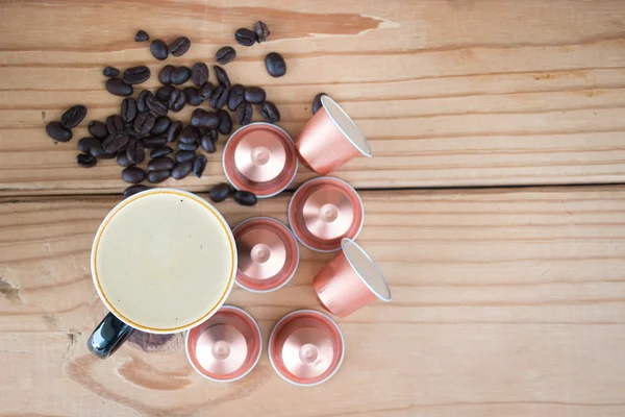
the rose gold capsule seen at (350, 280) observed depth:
39.4 centimeters
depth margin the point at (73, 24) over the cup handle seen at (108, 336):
6.2 centimeters
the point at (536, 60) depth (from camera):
44.5 centimeters
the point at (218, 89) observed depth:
42.7 centimeters
